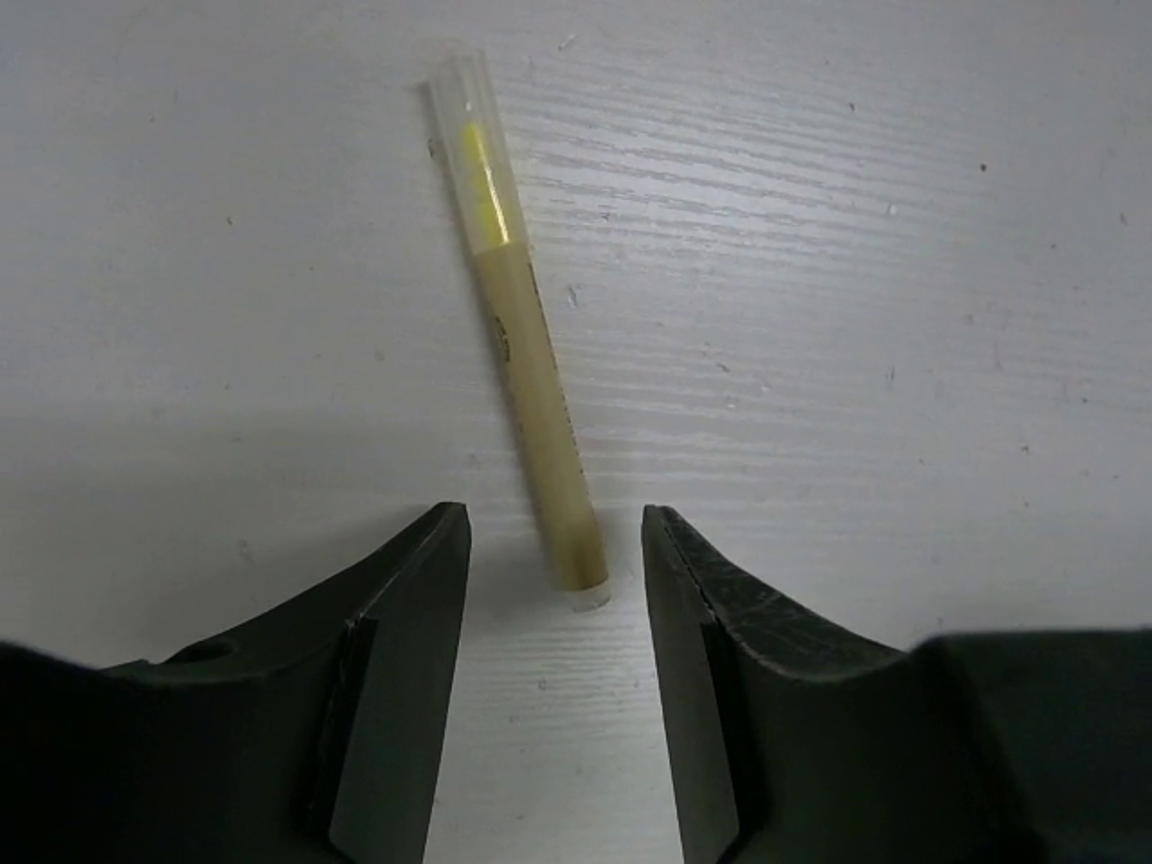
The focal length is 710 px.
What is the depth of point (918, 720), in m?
0.037
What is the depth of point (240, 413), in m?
0.148
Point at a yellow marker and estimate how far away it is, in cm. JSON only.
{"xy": [470, 130], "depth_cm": 14.9}
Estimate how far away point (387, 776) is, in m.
0.089
